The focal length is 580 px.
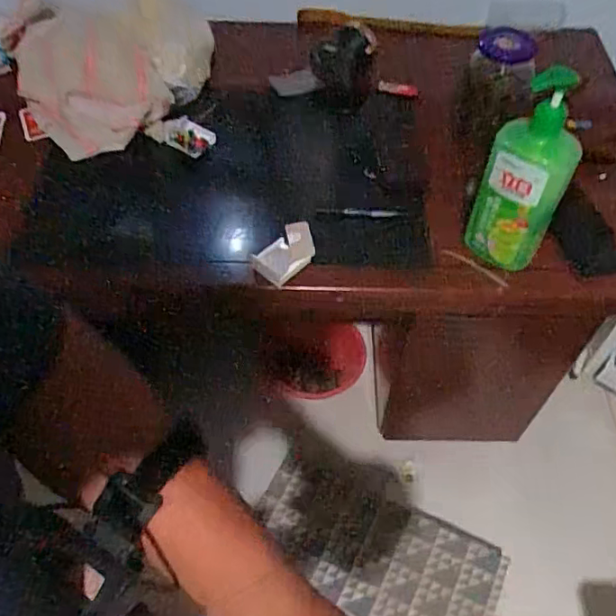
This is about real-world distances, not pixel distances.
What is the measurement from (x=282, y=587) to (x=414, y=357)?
93.9 cm

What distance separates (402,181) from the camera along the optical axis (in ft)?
3.779

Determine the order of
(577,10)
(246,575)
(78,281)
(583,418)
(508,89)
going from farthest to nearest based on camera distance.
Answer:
(583,418), (577,10), (78,281), (508,89), (246,575)

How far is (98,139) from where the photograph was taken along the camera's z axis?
946 mm

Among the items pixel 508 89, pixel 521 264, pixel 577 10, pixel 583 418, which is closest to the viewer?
pixel 521 264

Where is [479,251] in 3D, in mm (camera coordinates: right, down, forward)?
(233, -76, 780)

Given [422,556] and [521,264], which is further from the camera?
[422,556]

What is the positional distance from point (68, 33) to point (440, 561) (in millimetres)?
1224

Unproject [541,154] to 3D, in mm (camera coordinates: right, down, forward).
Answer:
(257, -169, 632)

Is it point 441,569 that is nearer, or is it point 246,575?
point 246,575

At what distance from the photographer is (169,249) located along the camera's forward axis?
97.3 cm

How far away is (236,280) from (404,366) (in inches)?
18.17

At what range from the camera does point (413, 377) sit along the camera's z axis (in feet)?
4.174

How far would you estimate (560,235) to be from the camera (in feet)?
3.159

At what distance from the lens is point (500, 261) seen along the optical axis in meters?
0.774

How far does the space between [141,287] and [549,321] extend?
2.476ft

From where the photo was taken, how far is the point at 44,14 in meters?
1.044

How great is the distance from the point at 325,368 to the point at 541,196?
798 millimetres

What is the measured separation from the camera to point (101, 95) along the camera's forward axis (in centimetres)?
101.6

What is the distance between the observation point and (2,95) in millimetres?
1025

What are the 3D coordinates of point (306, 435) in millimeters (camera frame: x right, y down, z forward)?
(-3, 306, 1384)

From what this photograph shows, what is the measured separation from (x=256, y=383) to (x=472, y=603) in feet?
2.138

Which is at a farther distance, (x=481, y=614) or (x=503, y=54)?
(x=481, y=614)
